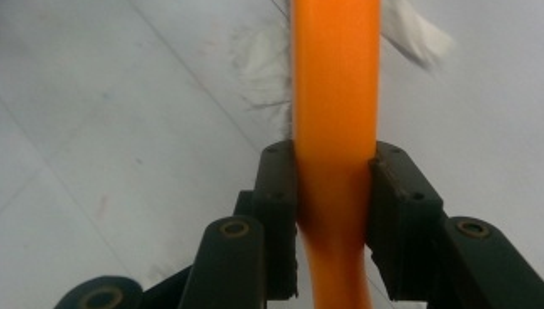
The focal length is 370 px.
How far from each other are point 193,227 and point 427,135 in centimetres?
11.5

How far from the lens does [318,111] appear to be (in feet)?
0.296

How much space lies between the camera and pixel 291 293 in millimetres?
80

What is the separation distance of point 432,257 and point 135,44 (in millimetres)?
170

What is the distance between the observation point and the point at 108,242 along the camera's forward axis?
0.632ft

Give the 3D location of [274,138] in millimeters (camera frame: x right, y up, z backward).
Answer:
(2, 7, -167)

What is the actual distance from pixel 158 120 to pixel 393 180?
0.135 metres

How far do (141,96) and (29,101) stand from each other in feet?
0.228

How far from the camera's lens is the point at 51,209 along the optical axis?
204mm

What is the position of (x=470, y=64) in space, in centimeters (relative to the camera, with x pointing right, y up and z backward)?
(8.1, 3.7, -14.2)

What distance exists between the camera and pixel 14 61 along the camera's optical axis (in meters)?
0.209

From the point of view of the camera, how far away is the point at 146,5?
185mm

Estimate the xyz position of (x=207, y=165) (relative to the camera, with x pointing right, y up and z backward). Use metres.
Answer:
(-0.030, -0.005, -0.177)

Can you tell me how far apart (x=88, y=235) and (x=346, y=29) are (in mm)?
174

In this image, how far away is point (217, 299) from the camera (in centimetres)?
5.4

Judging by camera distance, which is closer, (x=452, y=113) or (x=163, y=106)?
(x=452, y=113)

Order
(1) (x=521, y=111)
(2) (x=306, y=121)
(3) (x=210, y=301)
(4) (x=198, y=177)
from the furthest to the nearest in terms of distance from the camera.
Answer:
(4) (x=198, y=177) → (1) (x=521, y=111) → (2) (x=306, y=121) → (3) (x=210, y=301)

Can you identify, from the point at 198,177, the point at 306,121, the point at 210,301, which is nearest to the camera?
the point at 210,301

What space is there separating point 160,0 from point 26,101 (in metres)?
0.095

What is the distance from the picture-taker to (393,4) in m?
0.149

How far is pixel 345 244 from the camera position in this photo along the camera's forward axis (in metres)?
0.095

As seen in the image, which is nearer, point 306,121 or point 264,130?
point 306,121

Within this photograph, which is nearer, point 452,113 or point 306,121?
point 306,121
